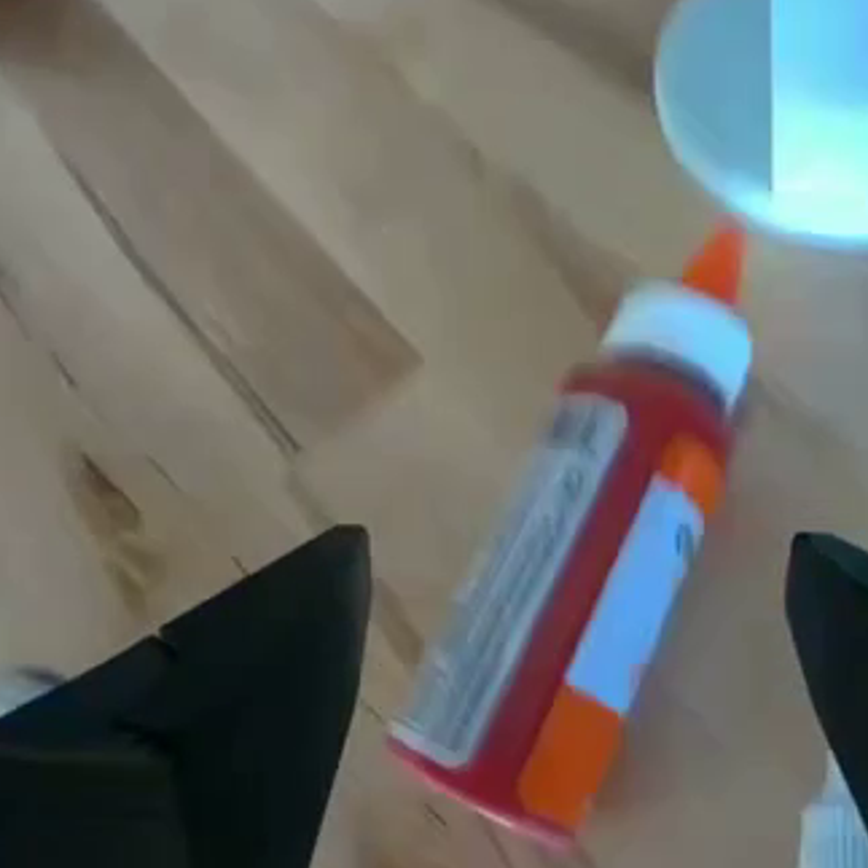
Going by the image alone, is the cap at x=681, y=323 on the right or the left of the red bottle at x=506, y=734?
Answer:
right
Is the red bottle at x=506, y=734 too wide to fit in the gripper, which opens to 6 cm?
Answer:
no
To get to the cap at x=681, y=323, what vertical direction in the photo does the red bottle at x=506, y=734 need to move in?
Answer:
up
